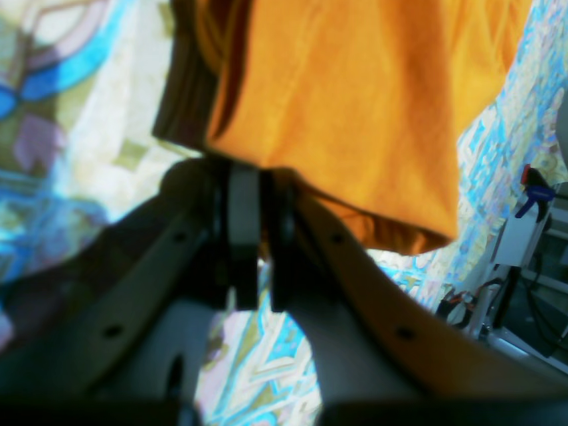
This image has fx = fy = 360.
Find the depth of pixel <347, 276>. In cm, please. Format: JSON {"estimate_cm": 7}
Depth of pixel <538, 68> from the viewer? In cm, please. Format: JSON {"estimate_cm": 46}
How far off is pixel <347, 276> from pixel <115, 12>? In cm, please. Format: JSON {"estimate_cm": 7}
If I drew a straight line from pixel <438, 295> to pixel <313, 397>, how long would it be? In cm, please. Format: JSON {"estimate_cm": 28}
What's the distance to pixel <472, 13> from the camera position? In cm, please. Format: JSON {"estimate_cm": 19}
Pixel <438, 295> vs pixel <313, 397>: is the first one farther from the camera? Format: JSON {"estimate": true}
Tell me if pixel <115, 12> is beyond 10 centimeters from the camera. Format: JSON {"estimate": false}
